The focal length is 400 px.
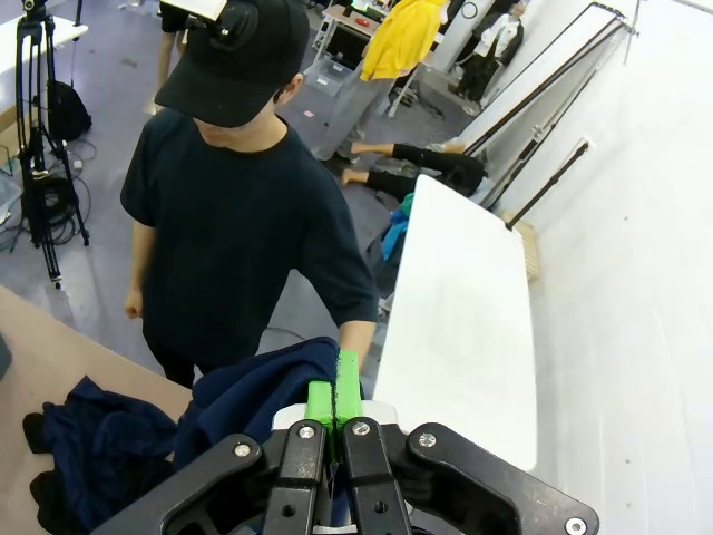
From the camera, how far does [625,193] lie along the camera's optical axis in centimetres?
178.6

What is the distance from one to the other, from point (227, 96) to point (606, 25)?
126.65 inches

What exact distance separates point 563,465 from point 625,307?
2.472 feet

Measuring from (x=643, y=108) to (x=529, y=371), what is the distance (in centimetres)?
176.8

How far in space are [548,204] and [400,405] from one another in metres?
2.064

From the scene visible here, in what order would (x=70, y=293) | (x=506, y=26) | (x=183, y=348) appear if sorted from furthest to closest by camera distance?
(x=506, y=26) > (x=70, y=293) > (x=183, y=348)

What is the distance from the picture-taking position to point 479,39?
4.977 meters

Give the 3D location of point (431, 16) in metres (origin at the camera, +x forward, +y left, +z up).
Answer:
(2.000, -0.442, 1.541)

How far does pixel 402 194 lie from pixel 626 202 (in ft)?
5.192

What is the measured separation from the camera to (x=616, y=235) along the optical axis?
5.779 feet

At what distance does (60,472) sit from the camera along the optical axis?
1.814 ft

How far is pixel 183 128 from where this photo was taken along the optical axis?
0.629 m

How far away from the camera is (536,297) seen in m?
2.263

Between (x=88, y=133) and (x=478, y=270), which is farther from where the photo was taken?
(x=88, y=133)

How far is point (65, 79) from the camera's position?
2382 millimetres

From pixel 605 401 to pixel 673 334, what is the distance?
408mm

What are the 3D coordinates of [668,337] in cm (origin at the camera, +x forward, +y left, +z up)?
(123.7, -122.1, -22.5)

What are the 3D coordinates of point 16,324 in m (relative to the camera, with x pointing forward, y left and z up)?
(0.706, 0.799, -0.107)

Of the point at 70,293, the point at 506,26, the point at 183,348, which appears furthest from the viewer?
the point at 506,26

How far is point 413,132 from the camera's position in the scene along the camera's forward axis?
389.7cm

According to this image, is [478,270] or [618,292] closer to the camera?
[478,270]

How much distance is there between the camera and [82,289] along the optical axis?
167.1 cm

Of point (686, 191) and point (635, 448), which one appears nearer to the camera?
point (635, 448)
